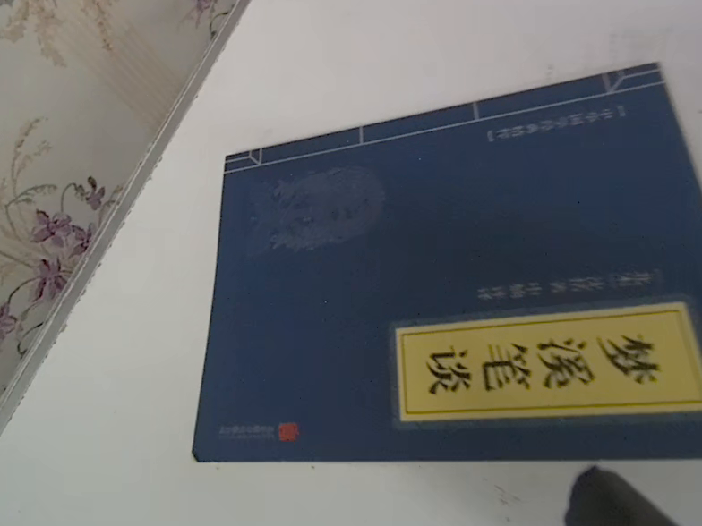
Input: Need depth of the spot at <25, 267> from the camera. Use centimetres. A rough figure will do.
Output: 33 centimetres
Input: Need depth of the spot at <218, 115> from the camera. Use centimetres. A rough figure will do.
Output: 30 centimetres
Input: Need depth of the spot at <52, 58> from the camera. Use centimetres. A rough figure will do.
Output: 30 centimetres
Input: Need depth of the spot at <677, 389> from the camera. Use centimetres. A rough figure will do.
Output: 20 centimetres
Input: Need depth of the spot at <586, 146> from the camera. Use centimetres. A rough figure will do.
Output: 23 centimetres
Input: Need depth of the spot at <132, 392> from the camera. Use centimetres. A rough figure will do.
Output: 26 centimetres
Input: Distance of the spot at <144, 384> from the lens? Use centimetres. A rough figure will do.
Output: 26 centimetres
Input: Estimate how far the spot at <218, 115> lies from the spot at <25, 267> in the physical scene. Use centimetres. A rough figure will do.
Output: 14 centimetres
